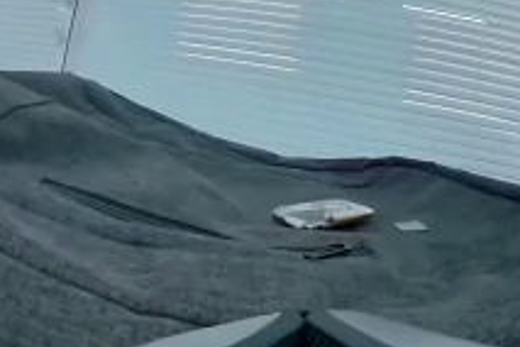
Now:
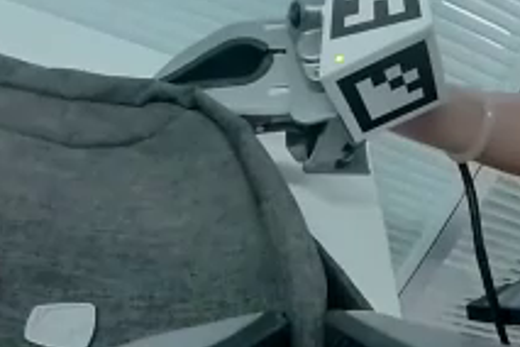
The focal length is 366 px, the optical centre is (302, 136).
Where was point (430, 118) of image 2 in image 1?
moved
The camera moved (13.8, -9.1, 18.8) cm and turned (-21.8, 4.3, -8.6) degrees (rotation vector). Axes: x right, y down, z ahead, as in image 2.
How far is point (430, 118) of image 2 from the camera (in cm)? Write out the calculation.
In image 1: it moved, so can't triangulate
Depth by eye ≈ 26.4 cm
